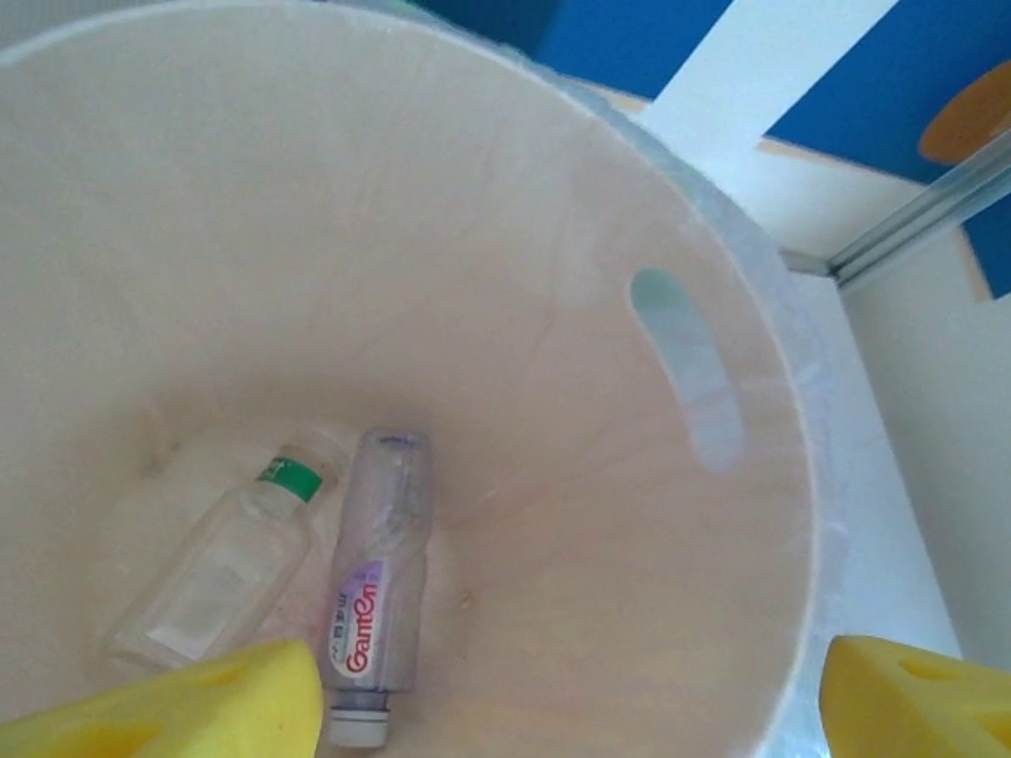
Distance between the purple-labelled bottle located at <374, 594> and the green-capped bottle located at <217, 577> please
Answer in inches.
I'd say 3.3 inches.
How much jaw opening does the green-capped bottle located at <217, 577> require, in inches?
Probably around 2.4 inches.
